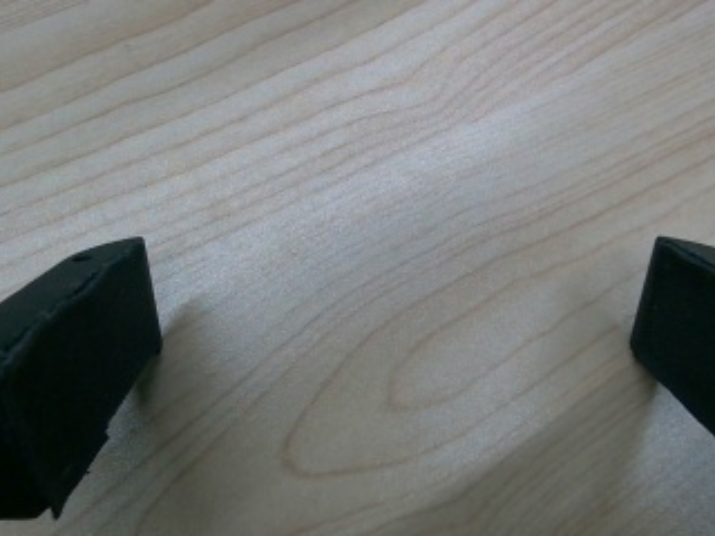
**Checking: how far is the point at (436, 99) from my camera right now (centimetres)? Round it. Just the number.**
12

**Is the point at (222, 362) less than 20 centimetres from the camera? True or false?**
true

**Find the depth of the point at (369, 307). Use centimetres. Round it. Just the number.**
10

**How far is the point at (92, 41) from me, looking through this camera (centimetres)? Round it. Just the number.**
12

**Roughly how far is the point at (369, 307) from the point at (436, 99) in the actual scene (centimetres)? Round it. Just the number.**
6

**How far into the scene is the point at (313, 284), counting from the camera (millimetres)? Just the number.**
102

